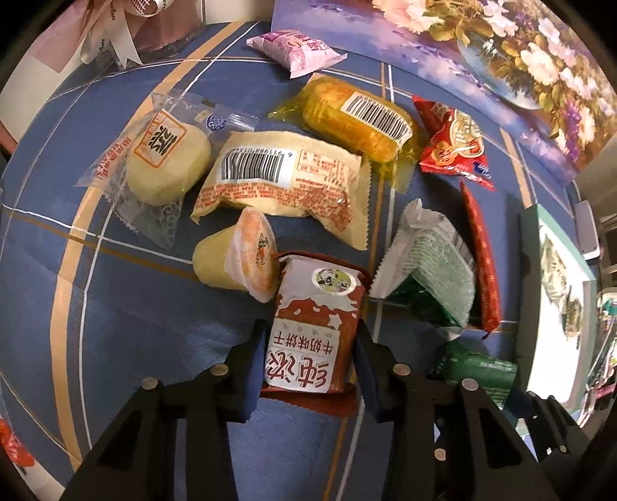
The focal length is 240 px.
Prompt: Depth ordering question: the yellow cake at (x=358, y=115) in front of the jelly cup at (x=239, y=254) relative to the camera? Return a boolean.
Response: False

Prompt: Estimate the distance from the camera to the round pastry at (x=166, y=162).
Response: Roughly 0.103 m from the viewpoint.

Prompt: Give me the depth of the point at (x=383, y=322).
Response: About 0.138 m from the camera.

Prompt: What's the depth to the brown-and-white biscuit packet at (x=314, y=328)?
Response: Roughly 0.103 m.

